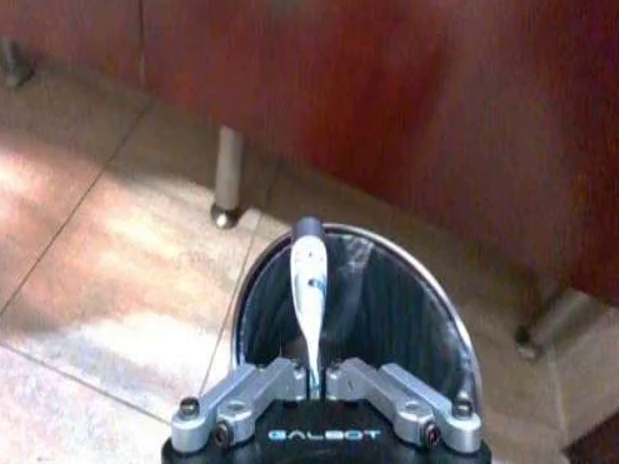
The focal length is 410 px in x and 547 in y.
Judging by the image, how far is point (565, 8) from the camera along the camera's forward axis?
1.392 feet

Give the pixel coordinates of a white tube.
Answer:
(308,282)

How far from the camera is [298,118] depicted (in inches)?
21.97

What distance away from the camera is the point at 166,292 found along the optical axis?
0.654 metres

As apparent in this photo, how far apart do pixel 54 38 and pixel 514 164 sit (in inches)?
25.58

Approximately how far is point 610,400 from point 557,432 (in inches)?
4.10

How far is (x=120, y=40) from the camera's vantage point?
0.548 metres

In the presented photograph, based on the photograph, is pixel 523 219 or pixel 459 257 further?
pixel 459 257

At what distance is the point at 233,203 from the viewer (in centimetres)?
73.4

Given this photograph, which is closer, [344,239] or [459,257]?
[344,239]

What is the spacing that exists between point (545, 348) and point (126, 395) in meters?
0.717

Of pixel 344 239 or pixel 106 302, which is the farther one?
pixel 106 302

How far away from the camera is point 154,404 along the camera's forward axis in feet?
1.837

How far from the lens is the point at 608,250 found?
57.0 cm

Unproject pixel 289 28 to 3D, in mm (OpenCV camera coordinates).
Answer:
(-25, -186, 492)

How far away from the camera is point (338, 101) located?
532 millimetres

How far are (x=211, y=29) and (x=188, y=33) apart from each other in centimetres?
3.4

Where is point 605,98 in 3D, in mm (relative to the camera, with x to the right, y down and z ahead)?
(328, -112, 465)
